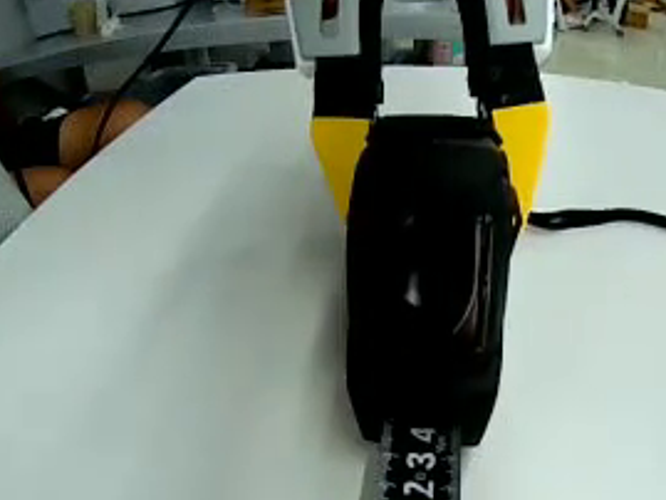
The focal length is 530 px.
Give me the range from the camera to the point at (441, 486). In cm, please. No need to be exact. about 12 cm
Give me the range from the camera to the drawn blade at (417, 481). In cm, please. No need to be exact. about 13 cm
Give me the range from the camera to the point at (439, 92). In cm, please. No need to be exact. about 42 cm
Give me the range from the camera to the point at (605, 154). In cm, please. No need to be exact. about 31 cm
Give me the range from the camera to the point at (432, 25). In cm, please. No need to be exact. about 87 cm
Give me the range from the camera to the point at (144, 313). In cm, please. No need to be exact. about 22 cm
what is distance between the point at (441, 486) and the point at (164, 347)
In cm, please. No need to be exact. about 13 cm
